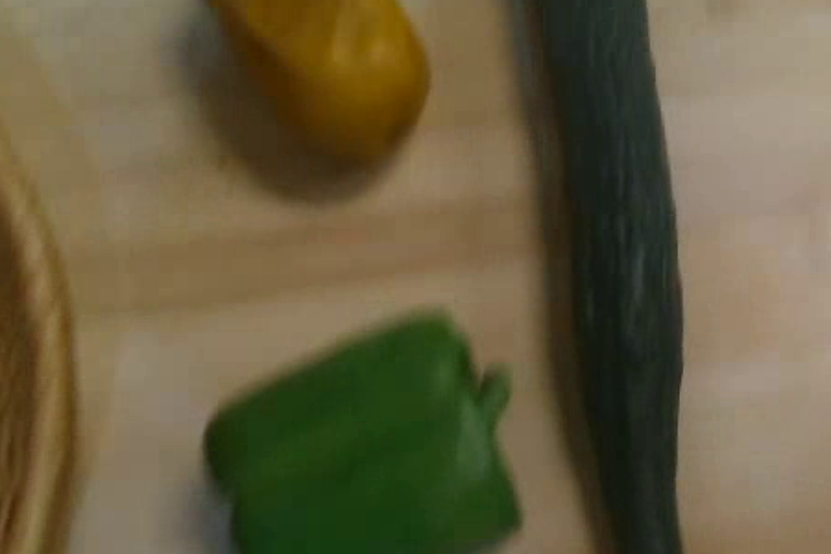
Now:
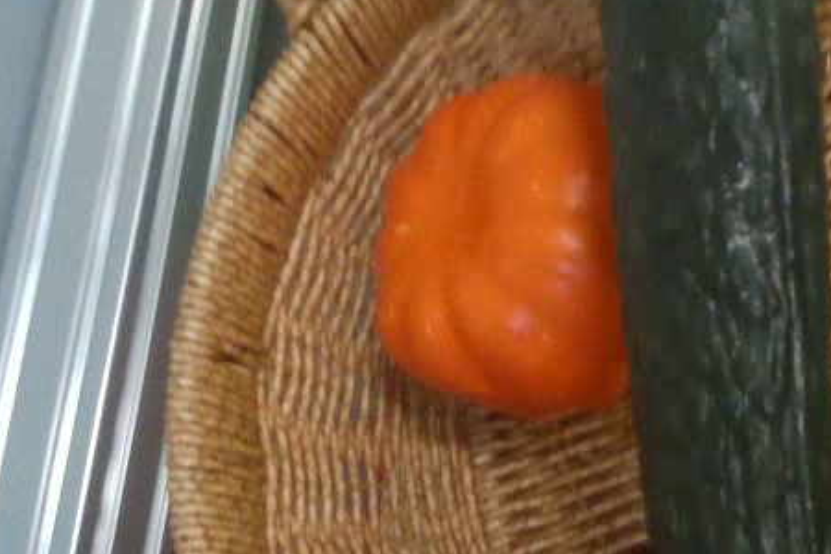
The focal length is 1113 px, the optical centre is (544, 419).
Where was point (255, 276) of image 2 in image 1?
out of view
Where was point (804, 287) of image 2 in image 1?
moved
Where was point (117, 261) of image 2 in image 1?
out of view
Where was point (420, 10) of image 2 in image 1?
out of view
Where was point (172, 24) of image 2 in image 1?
out of view
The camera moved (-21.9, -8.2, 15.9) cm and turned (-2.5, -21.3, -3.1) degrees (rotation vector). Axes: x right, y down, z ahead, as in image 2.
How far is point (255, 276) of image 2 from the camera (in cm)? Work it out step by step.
Same point in image 1: out of view, so can't triangulate
Depth by eye ~ 28.8 cm
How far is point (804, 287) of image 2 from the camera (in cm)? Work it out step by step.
Same point in image 1: it moved, so can't triangulate
Depth by eye ~ 15.4 cm
